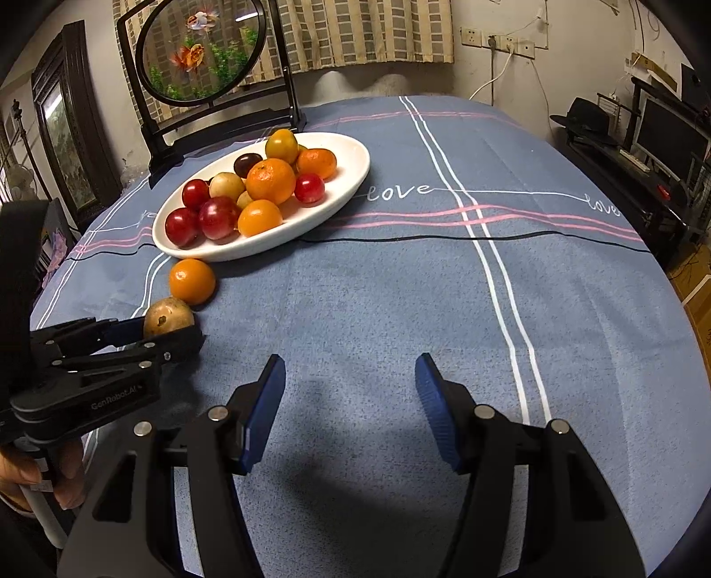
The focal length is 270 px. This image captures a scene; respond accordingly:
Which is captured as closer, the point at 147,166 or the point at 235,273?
the point at 235,273

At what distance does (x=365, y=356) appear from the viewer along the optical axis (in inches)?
5.99

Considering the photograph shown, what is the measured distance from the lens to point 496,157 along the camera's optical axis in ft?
0.924

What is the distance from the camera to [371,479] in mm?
107

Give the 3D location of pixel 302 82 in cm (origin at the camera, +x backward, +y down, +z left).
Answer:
(-87.2, -85.3, 20.3)

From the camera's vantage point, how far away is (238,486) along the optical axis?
0.108 metres

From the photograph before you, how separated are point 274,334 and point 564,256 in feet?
0.741

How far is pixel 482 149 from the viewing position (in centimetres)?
29.9

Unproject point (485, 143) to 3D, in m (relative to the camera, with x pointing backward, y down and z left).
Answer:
(-0.310, -0.205, -0.187)

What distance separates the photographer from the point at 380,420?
126 mm

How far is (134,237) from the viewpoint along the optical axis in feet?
0.985

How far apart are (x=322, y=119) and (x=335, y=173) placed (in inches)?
11.08

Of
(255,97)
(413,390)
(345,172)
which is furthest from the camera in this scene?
(255,97)

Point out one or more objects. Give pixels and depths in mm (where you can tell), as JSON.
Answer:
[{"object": "white plate", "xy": [356, 164]}, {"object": "brownish-yellow fruit", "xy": [167, 316], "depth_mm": 161}, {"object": "black stand", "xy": [204, 52]}, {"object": "orange fruit", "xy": [191, 281], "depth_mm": 180}, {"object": "monitor", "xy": [671, 133]}]

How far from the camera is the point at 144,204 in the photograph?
38.6cm

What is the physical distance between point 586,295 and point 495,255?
0.268 feet

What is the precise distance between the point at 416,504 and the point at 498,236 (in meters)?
0.193

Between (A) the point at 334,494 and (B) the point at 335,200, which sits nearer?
(A) the point at 334,494
